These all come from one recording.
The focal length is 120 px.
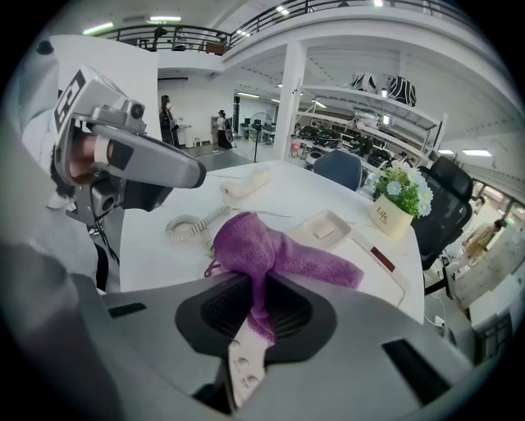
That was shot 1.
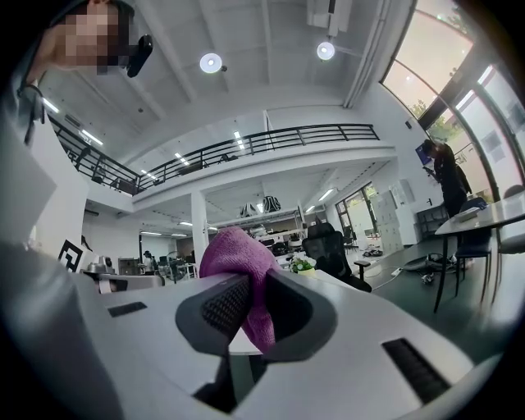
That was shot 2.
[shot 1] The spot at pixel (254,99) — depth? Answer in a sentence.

The photo places the spot at pixel (254,99) at a depth of 159.7 in.

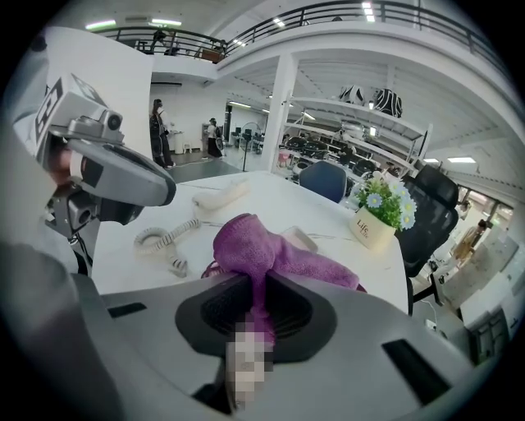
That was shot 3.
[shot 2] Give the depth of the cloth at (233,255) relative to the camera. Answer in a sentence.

The distance between the lens and the cloth at (233,255) is 3.8 in.

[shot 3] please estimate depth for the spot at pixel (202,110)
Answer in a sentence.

The depth of the spot at pixel (202,110) is 138.4 in.

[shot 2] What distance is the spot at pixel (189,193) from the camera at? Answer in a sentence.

The spot at pixel (189,193) is at a depth of 101.6 in.

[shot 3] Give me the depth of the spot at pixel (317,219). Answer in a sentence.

From where the picture was taken, the spot at pixel (317,219) is about 13.5 in away.

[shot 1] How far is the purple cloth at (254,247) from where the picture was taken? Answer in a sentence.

Along the camera's viewing axis, the purple cloth at (254,247) is 4.1 in out.

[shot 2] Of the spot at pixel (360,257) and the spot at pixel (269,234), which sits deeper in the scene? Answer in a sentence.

Seen from the camera, of the spot at pixel (360,257) and the spot at pixel (269,234) the further one is the spot at pixel (360,257).

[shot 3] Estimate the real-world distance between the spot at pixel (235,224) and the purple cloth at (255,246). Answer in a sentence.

The straight-line distance between the spot at pixel (235,224) and the purple cloth at (255,246) is 1.1 in.

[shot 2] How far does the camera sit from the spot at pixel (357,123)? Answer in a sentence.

Measured from the camera, the spot at pixel (357,123) is 110.2 in away.

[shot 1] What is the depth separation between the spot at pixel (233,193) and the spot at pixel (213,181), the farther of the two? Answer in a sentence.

The front-to-back separation from the spot at pixel (233,193) back to the spot at pixel (213,181) is 4.3 in.

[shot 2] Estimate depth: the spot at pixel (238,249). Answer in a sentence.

As far as I can tell, the spot at pixel (238,249) is 4.0 in from the camera.

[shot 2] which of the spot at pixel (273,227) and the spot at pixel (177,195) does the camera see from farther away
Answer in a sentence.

Between the spot at pixel (273,227) and the spot at pixel (177,195), the one lying at greater depth is the spot at pixel (273,227).

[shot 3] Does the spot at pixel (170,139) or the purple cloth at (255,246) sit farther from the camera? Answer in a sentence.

Of the spot at pixel (170,139) and the purple cloth at (255,246), the more distant from the viewpoint is the spot at pixel (170,139).

